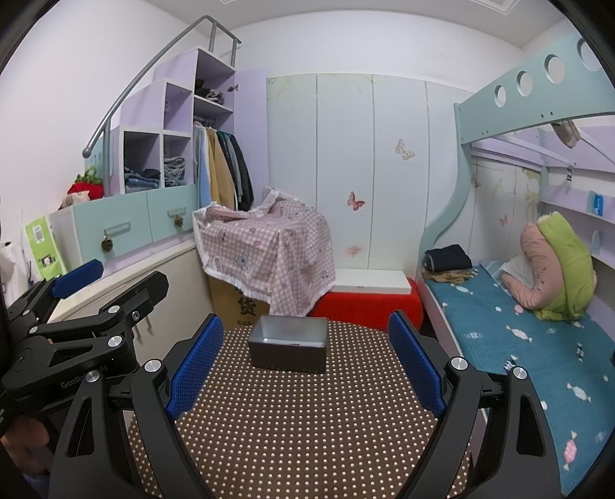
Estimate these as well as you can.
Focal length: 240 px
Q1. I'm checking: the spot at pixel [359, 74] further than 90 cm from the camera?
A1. yep

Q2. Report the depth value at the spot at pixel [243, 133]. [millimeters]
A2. The depth is 1541 mm.

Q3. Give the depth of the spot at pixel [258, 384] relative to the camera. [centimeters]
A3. Estimated at 38.1 cm.

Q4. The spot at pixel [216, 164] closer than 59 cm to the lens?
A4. nope

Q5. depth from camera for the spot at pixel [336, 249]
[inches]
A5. Maybe 69.3 in.

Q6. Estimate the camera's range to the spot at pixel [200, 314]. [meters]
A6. Roughly 1.141 m from the viewpoint.

